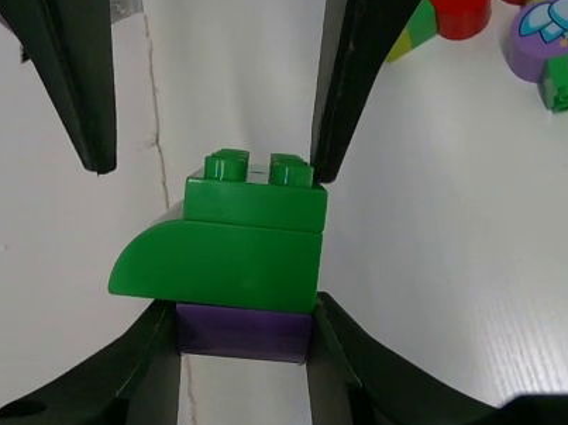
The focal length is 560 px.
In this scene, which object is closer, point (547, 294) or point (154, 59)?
point (547, 294)

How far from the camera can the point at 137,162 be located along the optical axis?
435mm

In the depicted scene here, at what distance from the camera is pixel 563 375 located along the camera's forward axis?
0.312 m

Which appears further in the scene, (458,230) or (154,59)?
(154,59)

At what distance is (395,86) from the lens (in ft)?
1.272

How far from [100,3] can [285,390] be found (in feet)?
0.920

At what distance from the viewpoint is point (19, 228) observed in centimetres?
45.6

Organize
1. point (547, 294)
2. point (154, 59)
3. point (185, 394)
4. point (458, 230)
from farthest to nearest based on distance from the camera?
point (154, 59), point (185, 394), point (458, 230), point (547, 294)

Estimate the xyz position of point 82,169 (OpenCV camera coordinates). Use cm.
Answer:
(-16.7, -3.6, 45.1)

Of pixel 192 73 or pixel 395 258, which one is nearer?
pixel 395 258

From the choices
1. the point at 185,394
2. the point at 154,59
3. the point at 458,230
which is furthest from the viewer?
the point at 154,59

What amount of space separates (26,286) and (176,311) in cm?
36.3

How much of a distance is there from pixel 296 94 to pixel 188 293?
1.001 ft

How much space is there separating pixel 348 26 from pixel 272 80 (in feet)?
1.035

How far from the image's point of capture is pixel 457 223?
0.351 meters

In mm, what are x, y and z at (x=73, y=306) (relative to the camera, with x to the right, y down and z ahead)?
(-163, 72, 419)

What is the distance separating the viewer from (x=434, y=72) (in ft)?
1.251

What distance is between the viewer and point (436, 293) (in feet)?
1.129

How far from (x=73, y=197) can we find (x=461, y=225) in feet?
0.980

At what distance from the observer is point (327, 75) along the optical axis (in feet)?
0.413

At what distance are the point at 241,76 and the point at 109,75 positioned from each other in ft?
0.963

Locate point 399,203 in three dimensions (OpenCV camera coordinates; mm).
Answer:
(75, -6, 365)

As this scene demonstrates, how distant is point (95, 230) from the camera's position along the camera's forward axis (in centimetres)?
43.1
